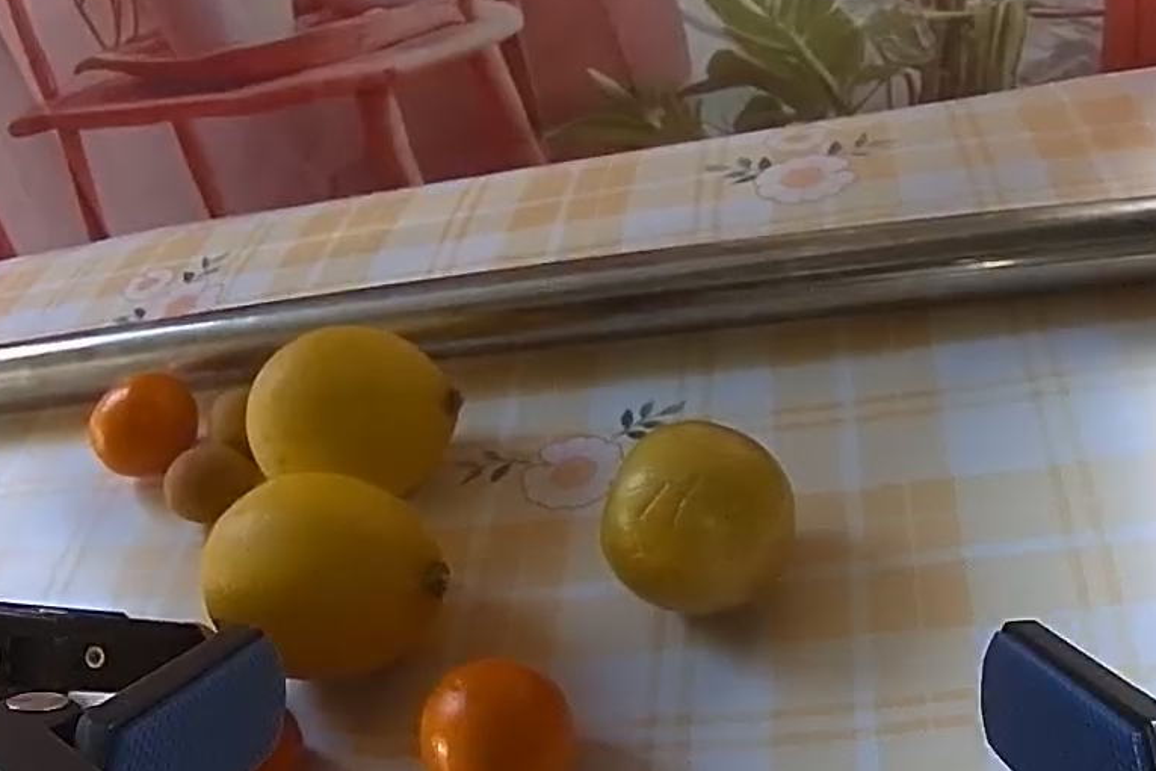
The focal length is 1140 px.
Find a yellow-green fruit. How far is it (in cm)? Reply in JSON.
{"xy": [327, 564], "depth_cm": 26.4}
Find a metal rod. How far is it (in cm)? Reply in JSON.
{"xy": [1032, 250], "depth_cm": 33.3}
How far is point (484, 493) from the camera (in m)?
0.34
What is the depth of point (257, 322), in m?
0.39
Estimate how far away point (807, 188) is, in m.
0.43
